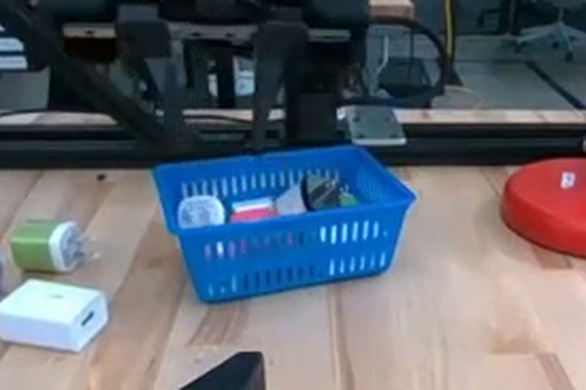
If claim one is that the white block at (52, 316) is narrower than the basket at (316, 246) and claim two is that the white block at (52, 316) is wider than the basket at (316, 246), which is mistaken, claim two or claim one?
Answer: Claim two
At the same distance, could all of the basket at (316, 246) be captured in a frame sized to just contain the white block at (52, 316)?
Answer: No
